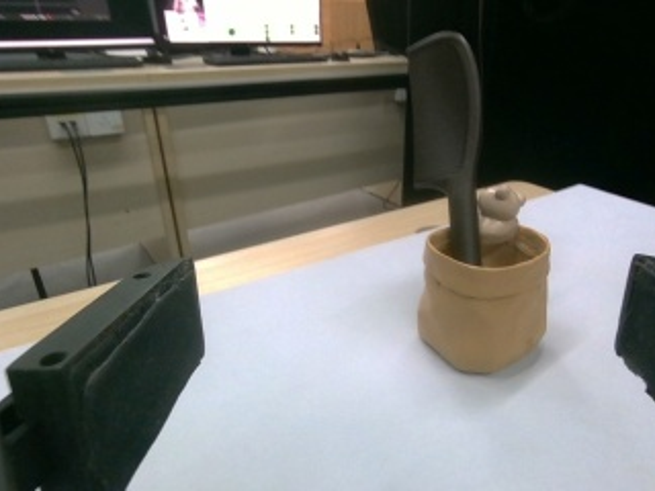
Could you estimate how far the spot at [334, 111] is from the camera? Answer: Approximately 1.593 metres.
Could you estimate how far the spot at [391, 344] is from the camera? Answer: Approximately 0.300 metres.
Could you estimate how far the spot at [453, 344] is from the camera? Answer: Approximately 0.266 metres.
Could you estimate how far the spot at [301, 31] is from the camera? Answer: Approximately 1.695 metres.
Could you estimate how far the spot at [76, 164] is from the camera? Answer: Approximately 1.231 metres.
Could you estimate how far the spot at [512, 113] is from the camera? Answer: Approximately 1.103 metres.
